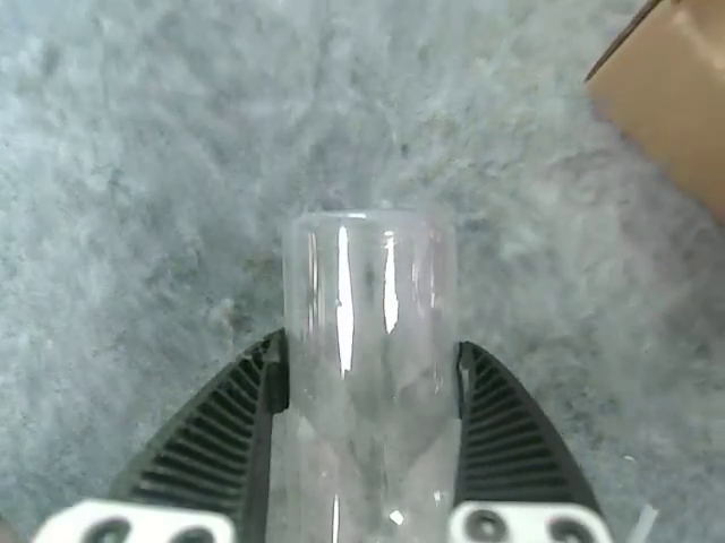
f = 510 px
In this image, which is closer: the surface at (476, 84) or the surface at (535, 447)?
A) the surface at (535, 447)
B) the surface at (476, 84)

A) the surface at (535, 447)

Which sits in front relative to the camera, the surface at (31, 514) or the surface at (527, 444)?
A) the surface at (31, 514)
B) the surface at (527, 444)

B) the surface at (527, 444)

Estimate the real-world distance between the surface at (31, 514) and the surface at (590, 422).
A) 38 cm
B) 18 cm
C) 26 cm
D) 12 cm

B) 18 cm

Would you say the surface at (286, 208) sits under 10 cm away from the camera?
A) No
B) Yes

A) No

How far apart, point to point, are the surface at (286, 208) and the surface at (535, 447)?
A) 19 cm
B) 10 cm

B) 10 cm

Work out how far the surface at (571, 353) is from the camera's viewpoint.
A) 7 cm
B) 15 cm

B) 15 cm

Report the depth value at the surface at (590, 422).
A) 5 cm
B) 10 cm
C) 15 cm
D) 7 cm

C) 15 cm

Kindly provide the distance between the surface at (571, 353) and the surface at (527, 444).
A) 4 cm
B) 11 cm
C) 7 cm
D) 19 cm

C) 7 cm

